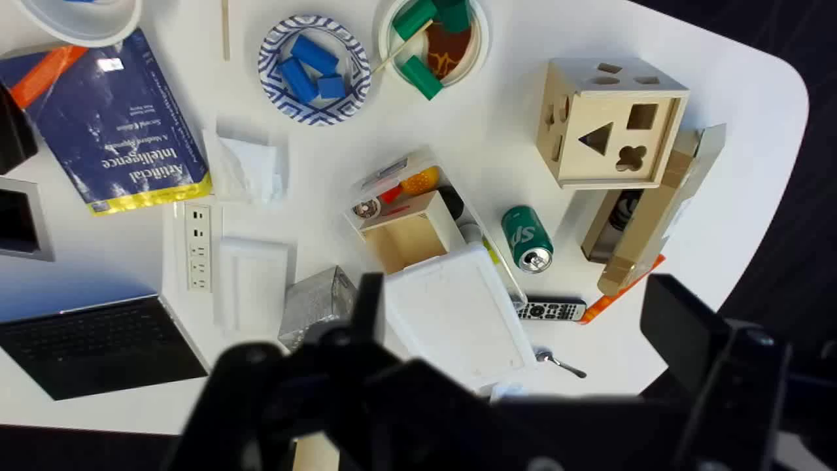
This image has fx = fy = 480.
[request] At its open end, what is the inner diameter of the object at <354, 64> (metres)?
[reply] 0.133
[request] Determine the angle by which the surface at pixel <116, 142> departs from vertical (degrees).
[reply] 89
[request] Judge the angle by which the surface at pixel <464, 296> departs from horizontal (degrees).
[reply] 0
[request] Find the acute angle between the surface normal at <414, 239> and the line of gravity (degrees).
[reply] 33
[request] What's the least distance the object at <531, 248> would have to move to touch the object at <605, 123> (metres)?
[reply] 0.112
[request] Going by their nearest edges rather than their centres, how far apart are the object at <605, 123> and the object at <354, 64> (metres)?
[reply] 0.255
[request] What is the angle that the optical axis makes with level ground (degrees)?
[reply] 55
